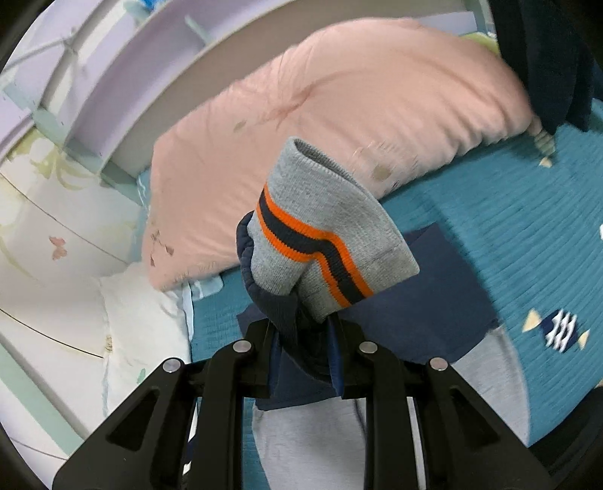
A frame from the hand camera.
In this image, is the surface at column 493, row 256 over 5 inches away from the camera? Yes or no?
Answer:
Yes.
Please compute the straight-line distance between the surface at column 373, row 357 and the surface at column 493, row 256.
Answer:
Best guess: 14.1 inches.
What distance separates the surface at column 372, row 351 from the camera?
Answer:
Approximately 2.8 inches.
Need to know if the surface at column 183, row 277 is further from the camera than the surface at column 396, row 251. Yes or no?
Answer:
Yes.
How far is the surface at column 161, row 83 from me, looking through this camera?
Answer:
Roughly 21.8 inches.
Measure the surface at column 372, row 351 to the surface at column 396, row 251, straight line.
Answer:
I get 1.4 inches.
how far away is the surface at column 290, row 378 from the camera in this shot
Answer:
Somewhere near 14.1 inches.
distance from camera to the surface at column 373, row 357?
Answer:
The depth is 2.7 inches.
